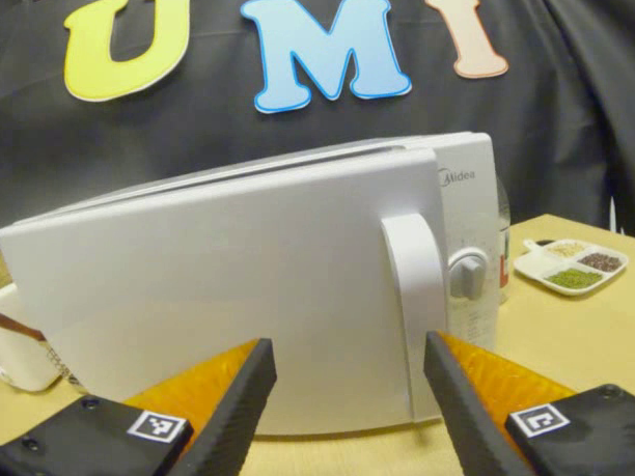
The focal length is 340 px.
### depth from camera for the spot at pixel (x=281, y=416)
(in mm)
About 218 mm

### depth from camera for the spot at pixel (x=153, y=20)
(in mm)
About 511 mm

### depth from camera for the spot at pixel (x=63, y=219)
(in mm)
About 165 mm

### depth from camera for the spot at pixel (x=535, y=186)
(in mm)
About 733 mm

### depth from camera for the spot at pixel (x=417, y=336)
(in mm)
About 166 mm

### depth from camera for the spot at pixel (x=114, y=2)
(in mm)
About 475 mm

